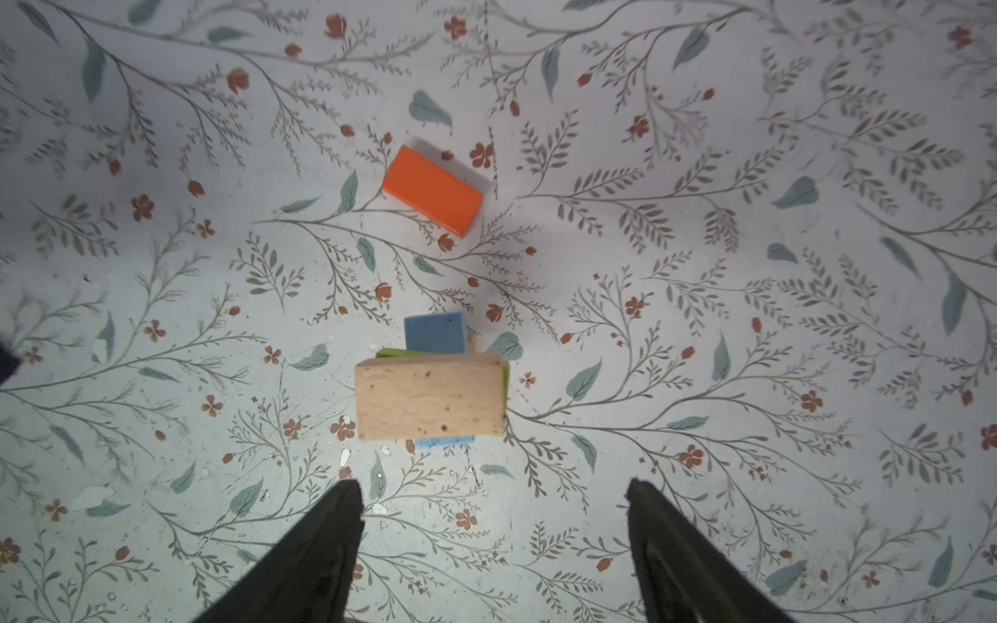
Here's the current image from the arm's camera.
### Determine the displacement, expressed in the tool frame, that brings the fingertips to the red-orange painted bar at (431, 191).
The gripper should go 3.8 centimetres to the left, 4.7 centimetres up and 16.9 centimetres forward.

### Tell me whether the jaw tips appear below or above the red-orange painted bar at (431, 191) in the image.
The jaw tips appear below the red-orange painted bar at (431, 191) in the image.

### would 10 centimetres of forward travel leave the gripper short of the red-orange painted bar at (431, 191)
yes

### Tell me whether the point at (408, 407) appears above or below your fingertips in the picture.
In the picture, the point at (408, 407) is above the fingertips.

